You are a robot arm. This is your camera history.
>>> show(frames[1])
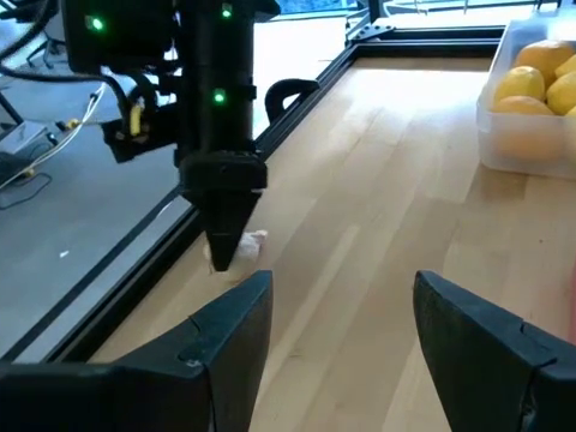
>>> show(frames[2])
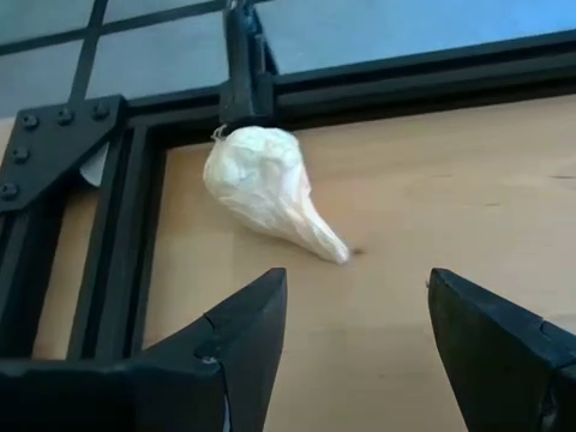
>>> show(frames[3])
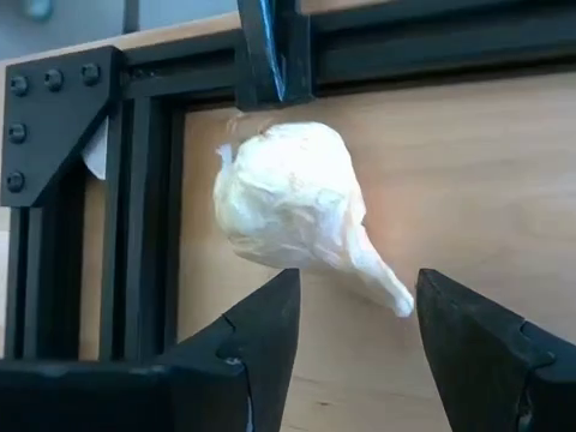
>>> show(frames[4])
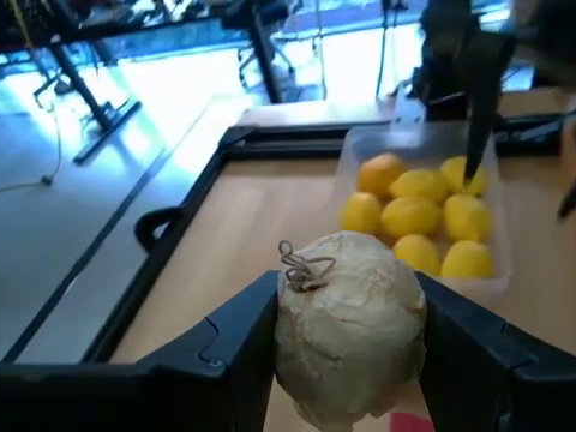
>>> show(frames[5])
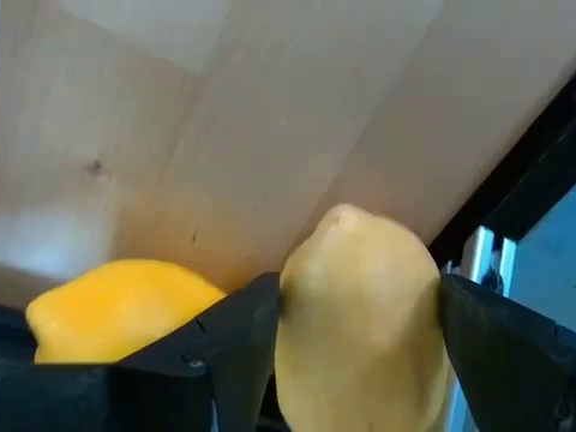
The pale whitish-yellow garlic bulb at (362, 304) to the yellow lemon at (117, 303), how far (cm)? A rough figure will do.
7

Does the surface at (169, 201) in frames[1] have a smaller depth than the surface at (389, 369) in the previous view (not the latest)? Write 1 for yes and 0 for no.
0

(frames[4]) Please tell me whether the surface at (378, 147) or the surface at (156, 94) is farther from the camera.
surface at (156, 94)

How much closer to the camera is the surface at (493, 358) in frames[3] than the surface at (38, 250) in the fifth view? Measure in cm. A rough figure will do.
9

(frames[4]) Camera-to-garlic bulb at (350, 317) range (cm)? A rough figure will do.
8

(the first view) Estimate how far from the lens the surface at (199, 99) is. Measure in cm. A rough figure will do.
28

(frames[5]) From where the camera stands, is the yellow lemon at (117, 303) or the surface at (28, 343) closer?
yellow lemon at (117, 303)

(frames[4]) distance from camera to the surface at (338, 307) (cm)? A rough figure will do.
8

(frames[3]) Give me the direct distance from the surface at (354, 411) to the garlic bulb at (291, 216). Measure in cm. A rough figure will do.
8

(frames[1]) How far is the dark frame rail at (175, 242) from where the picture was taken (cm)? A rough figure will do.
40

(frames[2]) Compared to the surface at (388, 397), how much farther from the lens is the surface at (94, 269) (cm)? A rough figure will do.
3

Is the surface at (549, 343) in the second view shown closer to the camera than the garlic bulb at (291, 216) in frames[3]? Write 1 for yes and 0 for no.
1

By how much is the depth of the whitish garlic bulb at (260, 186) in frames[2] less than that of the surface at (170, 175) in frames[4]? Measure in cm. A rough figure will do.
224

